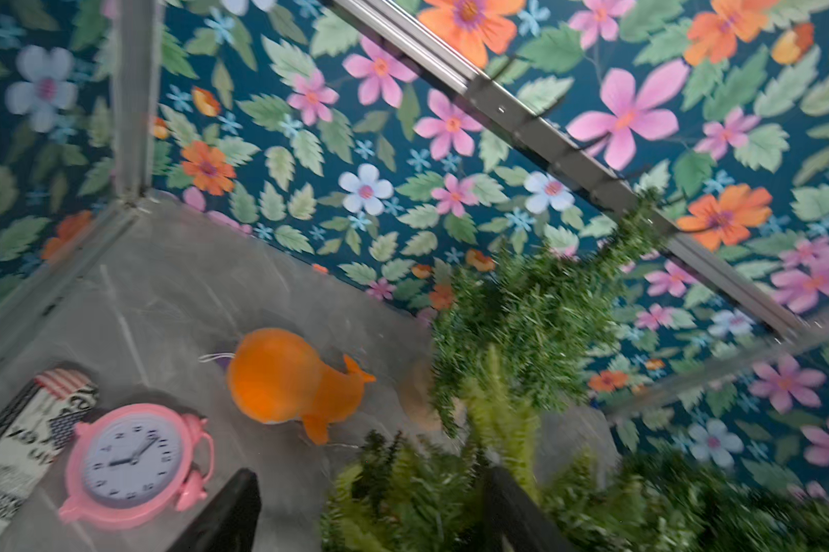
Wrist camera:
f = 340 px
**On which side, left or right, of the fingers is the orange plush whale?**
left

**Is the pink alarm clock less than 54cm away from the gripper tips or not? (yes/no)**
yes

**how far forward along the gripper's pointing direction is the orange plush whale relative to the finger tips
[cm]**
25.7cm

